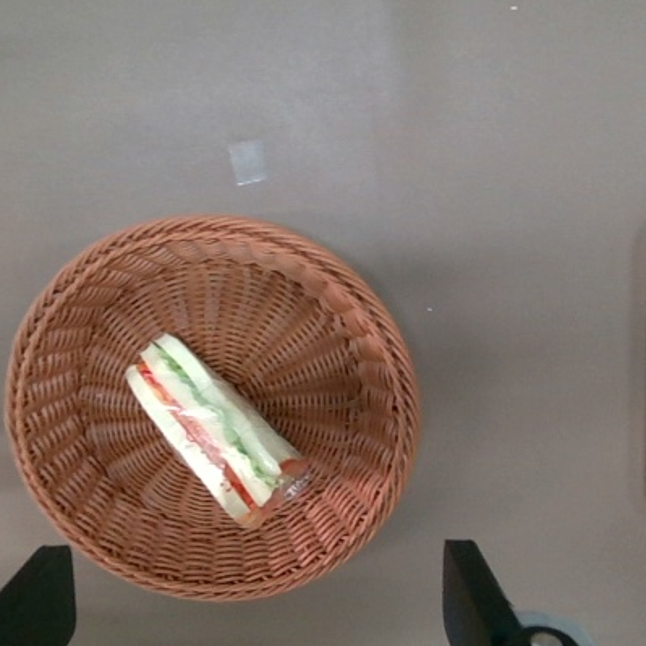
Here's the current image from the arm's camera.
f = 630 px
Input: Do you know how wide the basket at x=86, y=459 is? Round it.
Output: approx. 12 inches
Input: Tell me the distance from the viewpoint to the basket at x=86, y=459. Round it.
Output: approx. 20 inches
